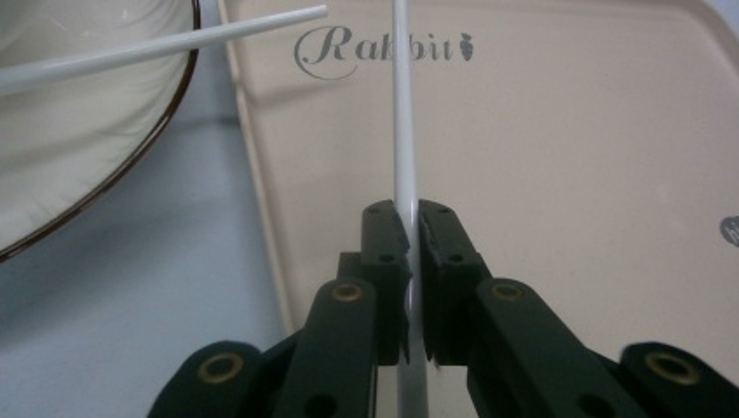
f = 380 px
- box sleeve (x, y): Box sleeve not found.
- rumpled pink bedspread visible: No.
